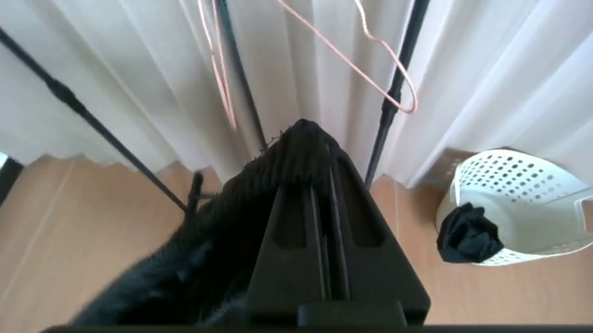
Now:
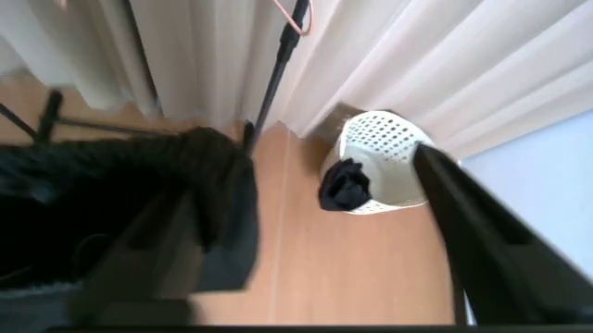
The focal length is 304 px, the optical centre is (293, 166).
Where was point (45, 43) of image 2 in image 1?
[194, 139]
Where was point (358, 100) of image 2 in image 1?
[466, 143]
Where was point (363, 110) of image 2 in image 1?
[475, 152]
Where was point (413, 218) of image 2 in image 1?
[566, 267]
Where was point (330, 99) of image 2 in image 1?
[435, 147]
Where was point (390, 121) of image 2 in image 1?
[510, 159]
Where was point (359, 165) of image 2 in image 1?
[481, 209]
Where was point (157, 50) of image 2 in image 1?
[274, 131]
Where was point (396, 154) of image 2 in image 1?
[525, 194]
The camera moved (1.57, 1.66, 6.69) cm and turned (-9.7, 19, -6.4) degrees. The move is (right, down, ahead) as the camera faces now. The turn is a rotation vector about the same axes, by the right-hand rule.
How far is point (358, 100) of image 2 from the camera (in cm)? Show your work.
Match in image 1: (466, 143)
Lens distortion: small
Corrected for the turn = (466, 143) rotated by (9.7, -19, 6.4) degrees = (356, 108)
Parallax in y = 108 - 100 = 8 px, too small to triangulate
Depth ≈ 110.5 cm
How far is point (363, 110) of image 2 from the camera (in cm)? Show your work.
Match in image 1: (475, 152)
Lens distortion: small
Corrected for the turn = (475, 152) rotated by (9.7, -19, 6.4) degrees = (362, 117)
Parallax in y = 117 - 110 = 7 px, too small to triangulate
Depth ≈ 114.0 cm
